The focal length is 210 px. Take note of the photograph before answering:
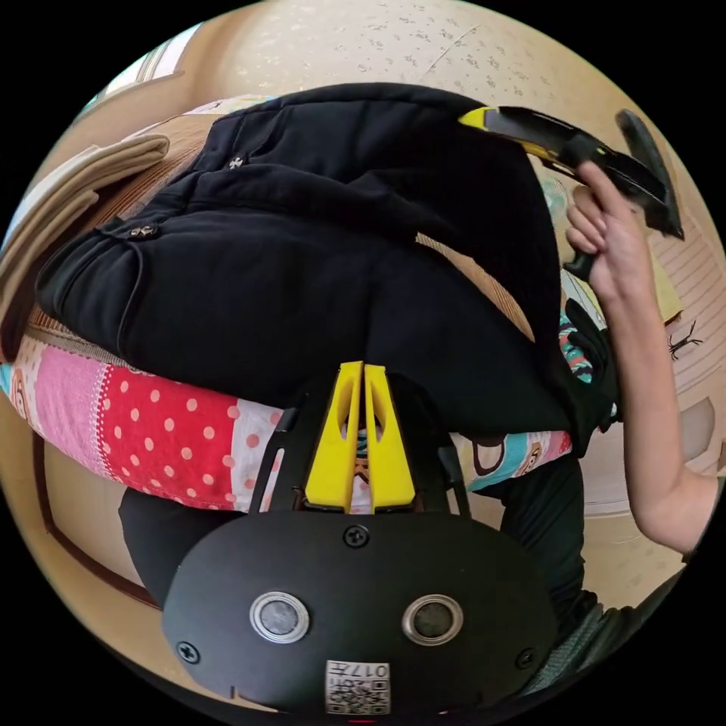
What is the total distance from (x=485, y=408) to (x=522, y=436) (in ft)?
0.481

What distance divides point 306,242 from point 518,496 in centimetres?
66.2

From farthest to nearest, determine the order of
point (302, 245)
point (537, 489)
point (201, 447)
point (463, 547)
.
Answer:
point (537, 489), point (302, 245), point (201, 447), point (463, 547)

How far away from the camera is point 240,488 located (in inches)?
5.26

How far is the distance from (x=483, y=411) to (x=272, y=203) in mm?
315

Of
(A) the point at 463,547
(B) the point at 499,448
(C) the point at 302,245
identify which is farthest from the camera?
(B) the point at 499,448

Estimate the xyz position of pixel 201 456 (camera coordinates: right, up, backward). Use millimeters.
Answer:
(-118, -62, -121)

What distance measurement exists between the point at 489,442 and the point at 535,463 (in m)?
0.196

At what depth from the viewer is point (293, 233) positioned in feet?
0.568

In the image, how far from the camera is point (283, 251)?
157mm

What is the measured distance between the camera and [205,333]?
0.122 meters

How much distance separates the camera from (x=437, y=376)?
18.4cm

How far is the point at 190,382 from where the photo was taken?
0.124 metres

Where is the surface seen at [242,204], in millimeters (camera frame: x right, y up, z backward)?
(-137, 185, -172)

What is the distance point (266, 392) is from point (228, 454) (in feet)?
0.178

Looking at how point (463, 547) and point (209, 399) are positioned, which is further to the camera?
point (209, 399)

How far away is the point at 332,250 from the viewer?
184 millimetres

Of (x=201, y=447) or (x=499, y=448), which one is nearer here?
(x=201, y=447)

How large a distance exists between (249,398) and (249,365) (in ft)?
0.078

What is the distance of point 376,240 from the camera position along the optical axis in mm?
214

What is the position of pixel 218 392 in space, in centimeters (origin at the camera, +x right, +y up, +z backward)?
(-10.6, -1.6, -13.4)

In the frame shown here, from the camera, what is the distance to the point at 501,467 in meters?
0.243

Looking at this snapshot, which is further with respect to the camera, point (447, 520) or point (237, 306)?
point (237, 306)
